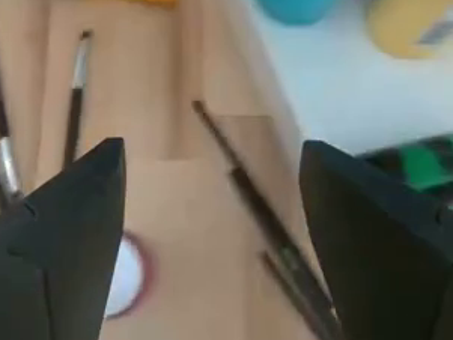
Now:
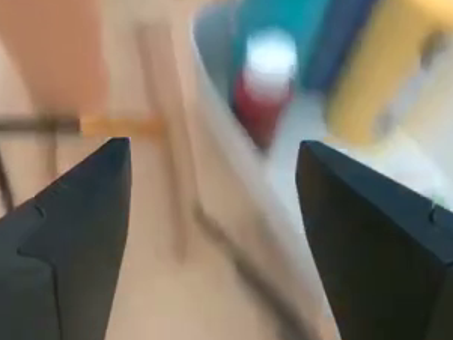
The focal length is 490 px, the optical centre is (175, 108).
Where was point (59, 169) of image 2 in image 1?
[50, 36]
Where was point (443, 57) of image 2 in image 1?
out of view
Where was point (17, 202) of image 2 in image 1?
[0, 67]
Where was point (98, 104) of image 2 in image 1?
out of view
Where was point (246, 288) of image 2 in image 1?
[239, 195]
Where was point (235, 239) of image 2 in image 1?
[236, 141]
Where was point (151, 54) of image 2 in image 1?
out of view
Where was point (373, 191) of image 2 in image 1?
on the gripper
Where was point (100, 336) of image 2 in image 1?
on the gripper
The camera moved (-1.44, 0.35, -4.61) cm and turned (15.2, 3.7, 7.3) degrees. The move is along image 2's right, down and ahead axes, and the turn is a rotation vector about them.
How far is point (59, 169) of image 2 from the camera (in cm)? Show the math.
Same point in image 1: (50, 36)
Lens distortion: small
Without the rotation = (50, 36) rotated by (-15.2, -3.7, -7.3) degrees = (16, 185)
Shift in x = 16 - 59 = -43 px
Pixels from centre = 16 - 175 = -159 px
Depth = (focal length × move right - pixels from centre × move ahead) / shift = (490 × (-1.44) - (-159) × (-4.61)) / (-43) = (-705.6 - 732.99) / (-43) = -1438.59 / (-43) = 33.5 cm
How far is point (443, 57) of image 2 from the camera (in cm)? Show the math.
Same point in image 1: out of view, so can't triangulate
Depth by eye ≈ 25.1 cm
